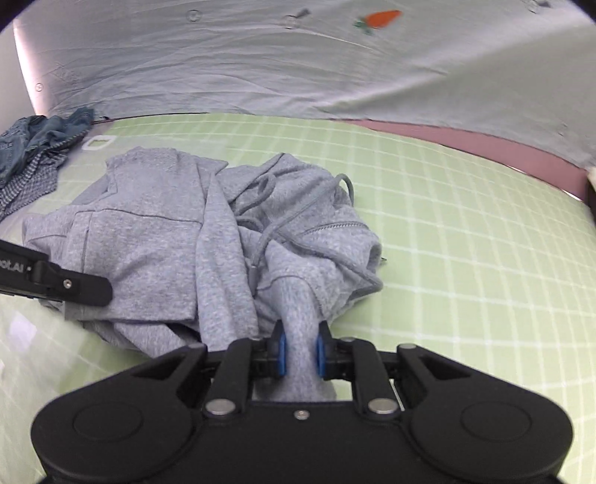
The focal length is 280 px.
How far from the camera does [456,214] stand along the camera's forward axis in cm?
28.7

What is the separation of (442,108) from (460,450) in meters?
0.53

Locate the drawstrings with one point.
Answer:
[283, 220]

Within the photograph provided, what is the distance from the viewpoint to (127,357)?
0.17m

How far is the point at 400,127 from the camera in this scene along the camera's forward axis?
1.380ft

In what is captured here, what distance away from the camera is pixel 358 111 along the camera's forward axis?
437 mm

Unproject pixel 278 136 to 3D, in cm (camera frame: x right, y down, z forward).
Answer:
(-3.7, -17.3, 36.7)

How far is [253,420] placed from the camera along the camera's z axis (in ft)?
0.17

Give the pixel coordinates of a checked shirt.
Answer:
[37,149]

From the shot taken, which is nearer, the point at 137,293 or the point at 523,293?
the point at 137,293

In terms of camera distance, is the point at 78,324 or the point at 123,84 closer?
the point at 78,324

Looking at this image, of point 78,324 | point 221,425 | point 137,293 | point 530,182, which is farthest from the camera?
point 530,182

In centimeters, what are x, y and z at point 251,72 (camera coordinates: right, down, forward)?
(-10.0, -35.1, 43.3)

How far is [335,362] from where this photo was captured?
0.09m

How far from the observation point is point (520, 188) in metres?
0.35

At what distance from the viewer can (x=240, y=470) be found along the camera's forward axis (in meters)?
0.04

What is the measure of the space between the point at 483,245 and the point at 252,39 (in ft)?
1.65

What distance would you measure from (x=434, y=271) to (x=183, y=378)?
0.23m

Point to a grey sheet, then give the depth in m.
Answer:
(298, 75), 0.424 m

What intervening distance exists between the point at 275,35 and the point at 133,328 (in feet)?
1.65
